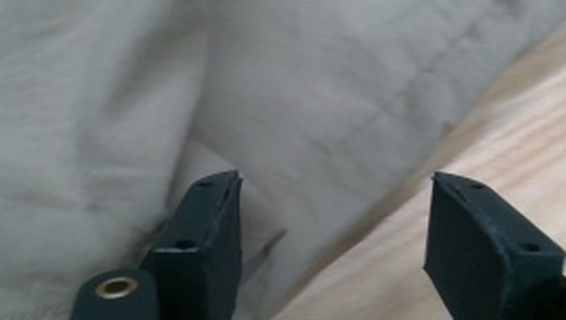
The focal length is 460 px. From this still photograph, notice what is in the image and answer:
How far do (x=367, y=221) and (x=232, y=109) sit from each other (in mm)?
50

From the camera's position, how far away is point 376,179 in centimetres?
11.6

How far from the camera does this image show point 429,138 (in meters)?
0.130

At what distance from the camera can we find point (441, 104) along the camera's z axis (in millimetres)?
139

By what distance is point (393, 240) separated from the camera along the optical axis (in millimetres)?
124

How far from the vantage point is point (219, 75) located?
0.462ft

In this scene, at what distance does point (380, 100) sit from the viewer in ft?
0.438

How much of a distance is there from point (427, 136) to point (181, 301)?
8.9cm

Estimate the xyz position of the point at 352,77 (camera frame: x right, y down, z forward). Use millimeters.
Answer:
(21, -24, 136)

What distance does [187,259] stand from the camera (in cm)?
7.1

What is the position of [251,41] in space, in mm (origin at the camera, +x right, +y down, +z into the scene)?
(-10, -37, 146)

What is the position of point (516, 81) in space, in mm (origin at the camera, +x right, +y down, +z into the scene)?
(74, -25, 145)

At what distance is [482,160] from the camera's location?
133mm

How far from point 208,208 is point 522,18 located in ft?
0.411

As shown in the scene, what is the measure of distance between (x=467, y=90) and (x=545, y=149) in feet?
0.093

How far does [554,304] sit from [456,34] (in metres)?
0.103

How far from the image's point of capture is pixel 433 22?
15.0cm

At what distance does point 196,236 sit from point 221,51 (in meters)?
0.085
